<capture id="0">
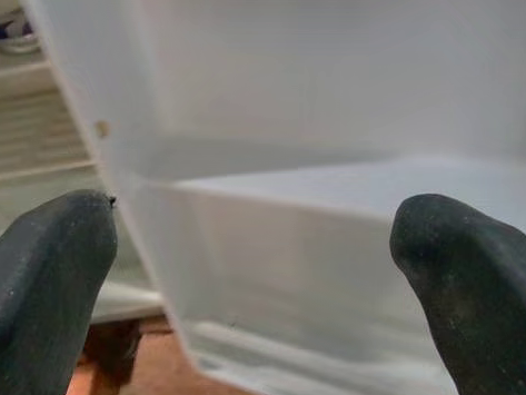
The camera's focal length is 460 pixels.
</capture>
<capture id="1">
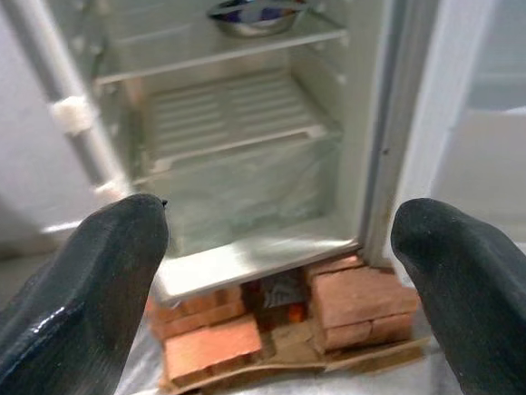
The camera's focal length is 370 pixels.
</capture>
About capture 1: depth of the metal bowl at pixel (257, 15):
21.3 inches
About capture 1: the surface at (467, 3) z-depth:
14.2 inches
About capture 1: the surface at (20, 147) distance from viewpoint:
34.5 inches
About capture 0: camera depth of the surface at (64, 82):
12.2 inches
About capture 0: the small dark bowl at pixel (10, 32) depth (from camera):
21.3 inches
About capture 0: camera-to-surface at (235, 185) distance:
14.8 inches
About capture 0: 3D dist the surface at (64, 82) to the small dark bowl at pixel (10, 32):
12.4 inches
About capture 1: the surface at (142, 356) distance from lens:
33.8 inches
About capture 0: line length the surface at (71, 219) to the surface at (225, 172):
11.8 inches
